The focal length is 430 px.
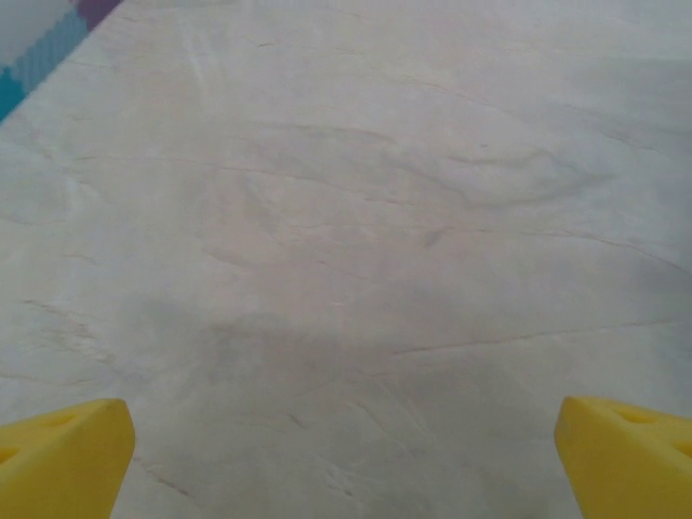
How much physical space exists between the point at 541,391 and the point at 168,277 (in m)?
0.148

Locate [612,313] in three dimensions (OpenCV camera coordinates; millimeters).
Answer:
(98, 19, 151)

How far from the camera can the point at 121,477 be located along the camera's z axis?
0.296ft

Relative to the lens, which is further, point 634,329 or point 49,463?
point 634,329

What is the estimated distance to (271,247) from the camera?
18.1 cm

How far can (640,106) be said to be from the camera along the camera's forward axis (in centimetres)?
20.7

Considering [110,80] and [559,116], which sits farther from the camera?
[110,80]

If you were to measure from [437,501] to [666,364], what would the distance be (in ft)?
0.293

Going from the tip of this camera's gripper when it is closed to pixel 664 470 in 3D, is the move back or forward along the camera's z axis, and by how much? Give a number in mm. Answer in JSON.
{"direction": "back", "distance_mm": 29}

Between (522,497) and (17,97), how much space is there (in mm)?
402

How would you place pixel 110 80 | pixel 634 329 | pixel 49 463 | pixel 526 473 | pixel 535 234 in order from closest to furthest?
pixel 49 463 → pixel 526 473 → pixel 634 329 → pixel 535 234 → pixel 110 80

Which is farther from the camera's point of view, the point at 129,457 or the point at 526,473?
the point at 526,473

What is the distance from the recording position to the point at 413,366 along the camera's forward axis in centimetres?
14.8

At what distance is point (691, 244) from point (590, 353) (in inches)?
2.60

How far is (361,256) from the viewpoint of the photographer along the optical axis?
0.174 meters

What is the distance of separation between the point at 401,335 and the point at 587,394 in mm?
63

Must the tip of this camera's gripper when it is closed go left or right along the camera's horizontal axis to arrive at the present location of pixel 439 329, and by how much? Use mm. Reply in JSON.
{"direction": "right", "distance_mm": 35}

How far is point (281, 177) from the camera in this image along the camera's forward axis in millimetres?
202

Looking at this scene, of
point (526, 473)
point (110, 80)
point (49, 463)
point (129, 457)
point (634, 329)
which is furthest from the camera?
point (110, 80)

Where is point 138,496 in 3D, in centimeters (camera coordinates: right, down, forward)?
(-6.3, 7.4, 13.3)

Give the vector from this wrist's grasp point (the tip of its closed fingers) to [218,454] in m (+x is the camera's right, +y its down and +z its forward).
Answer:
(-0.040, 0.028, 0.045)

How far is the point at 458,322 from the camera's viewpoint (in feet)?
0.508

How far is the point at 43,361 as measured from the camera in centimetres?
16.1

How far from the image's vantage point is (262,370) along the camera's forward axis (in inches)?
5.96

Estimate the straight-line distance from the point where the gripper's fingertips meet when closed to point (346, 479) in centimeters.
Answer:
4.9

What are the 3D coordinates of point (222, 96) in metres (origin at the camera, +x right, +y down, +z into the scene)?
(-0.067, -0.094, 0.241)

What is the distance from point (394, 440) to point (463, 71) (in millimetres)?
197
